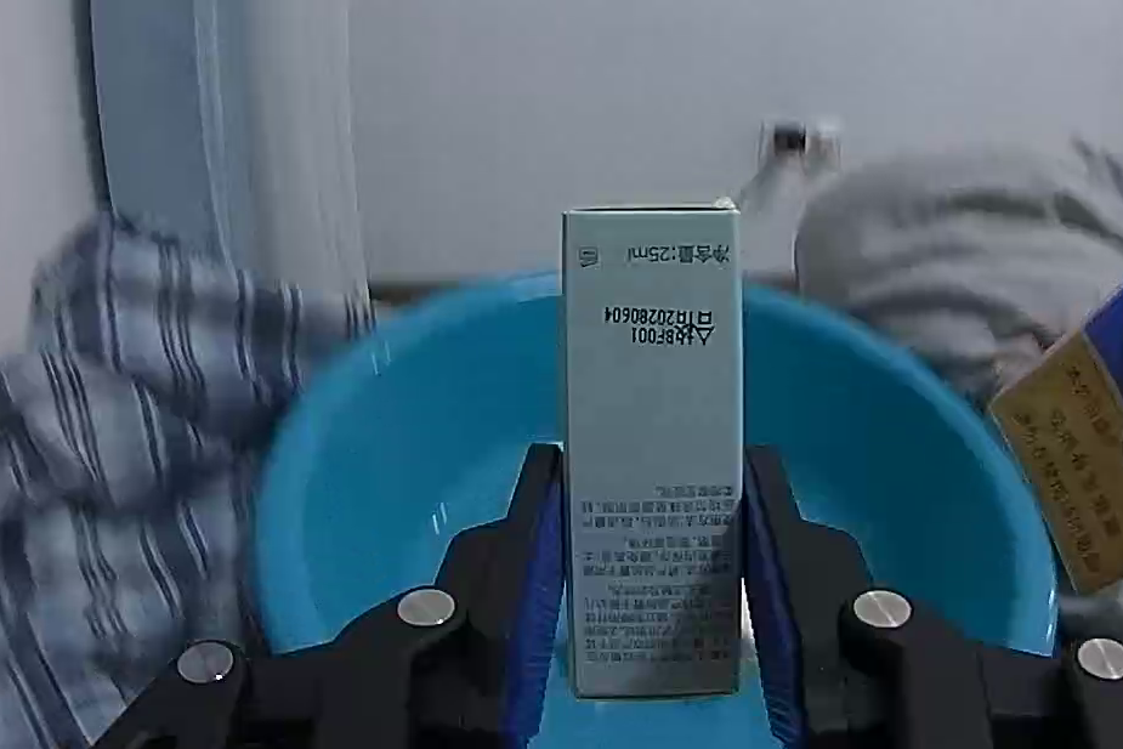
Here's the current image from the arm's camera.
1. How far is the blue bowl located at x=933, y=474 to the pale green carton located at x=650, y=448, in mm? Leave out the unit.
309
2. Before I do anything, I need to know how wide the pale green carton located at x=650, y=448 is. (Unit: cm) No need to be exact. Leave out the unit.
3
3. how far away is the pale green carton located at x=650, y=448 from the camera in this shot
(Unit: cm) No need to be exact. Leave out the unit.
11
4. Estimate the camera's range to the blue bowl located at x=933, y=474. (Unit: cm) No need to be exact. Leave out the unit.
37
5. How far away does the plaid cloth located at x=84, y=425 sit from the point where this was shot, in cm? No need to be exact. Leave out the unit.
26
